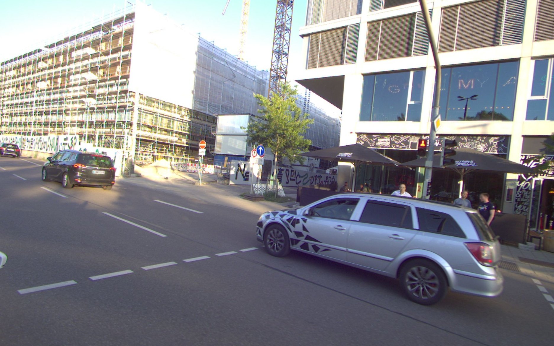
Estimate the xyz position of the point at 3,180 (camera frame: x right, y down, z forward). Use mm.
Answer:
(-11811, 309, 12725)

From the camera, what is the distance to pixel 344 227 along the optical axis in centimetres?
493

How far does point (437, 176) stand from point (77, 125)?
56.8 m

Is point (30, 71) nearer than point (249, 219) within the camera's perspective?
No

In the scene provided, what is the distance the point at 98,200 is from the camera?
1034 cm

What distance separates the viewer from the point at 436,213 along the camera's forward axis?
4336mm

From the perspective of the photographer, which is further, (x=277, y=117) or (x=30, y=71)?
(x=30, y=71)

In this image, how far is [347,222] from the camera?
4993 mm

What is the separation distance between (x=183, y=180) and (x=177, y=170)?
9.96m

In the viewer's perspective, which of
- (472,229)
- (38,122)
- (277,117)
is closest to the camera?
(472,229)

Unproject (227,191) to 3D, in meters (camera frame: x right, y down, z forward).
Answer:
(-3.30, 1.22, 19.35)

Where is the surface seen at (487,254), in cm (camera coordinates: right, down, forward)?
(278, 104, 378)

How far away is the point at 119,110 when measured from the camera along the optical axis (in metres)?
44.1

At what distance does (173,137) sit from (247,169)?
87.3ft

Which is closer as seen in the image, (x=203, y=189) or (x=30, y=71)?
(x=203, y=189)

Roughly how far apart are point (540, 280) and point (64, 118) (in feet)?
215

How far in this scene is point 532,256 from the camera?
8.75 m

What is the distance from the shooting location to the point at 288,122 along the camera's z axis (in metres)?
18.8

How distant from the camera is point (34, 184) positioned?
495 inches

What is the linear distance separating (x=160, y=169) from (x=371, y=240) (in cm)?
2762

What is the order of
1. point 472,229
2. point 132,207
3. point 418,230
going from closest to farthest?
point 472,229 < point 418,230 < point 132,207

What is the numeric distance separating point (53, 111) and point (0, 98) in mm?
34208

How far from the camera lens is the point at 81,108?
4763 centimetres
